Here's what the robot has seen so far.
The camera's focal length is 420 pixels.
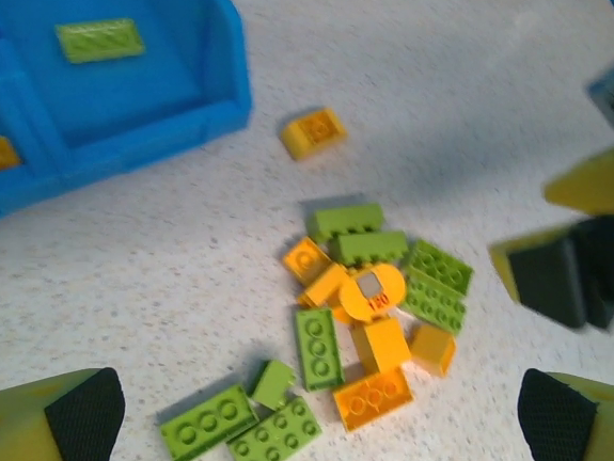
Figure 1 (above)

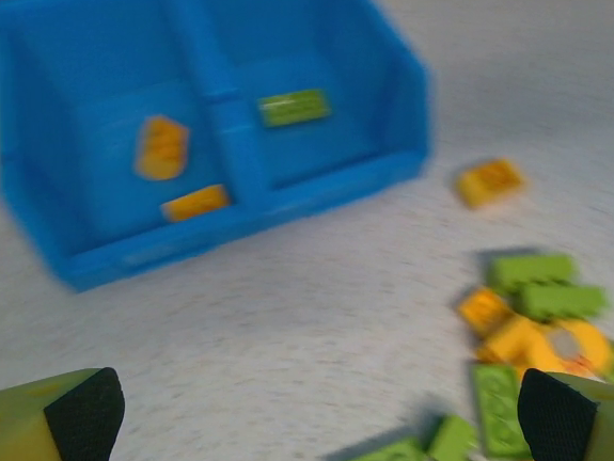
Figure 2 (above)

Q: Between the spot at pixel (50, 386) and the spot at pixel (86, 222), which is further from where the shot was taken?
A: spot at pixel (86, 222)
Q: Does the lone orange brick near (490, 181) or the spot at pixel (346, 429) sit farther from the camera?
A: lone orange brick near (490, 181)
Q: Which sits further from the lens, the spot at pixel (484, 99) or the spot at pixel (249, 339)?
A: spot at pixel (484, 99)
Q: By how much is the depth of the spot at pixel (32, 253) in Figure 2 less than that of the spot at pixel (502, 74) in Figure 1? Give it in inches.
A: 7
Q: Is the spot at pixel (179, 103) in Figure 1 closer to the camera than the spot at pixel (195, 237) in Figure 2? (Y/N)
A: N
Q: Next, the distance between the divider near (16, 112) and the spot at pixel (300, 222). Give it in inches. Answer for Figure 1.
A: 9
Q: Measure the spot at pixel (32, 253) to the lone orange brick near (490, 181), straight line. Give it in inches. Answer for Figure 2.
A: 16
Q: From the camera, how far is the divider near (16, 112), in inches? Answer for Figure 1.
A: 10
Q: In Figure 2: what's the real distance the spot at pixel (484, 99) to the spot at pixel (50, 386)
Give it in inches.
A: 19
